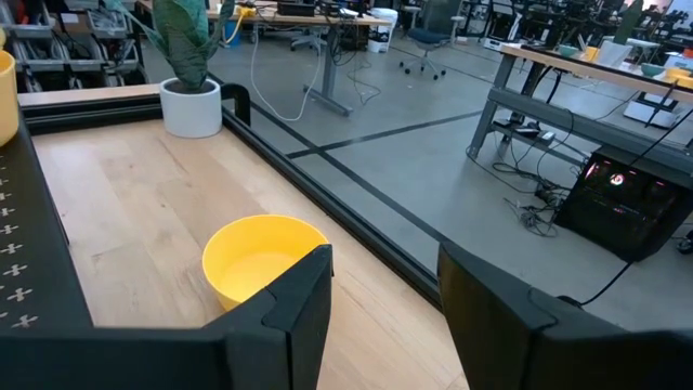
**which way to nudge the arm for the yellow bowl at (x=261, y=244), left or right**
Pretty sure it's left.

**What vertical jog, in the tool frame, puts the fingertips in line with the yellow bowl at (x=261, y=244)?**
Shift 12.5 centimetres down.

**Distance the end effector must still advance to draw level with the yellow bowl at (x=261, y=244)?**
Approximately 24.4 centimetres.

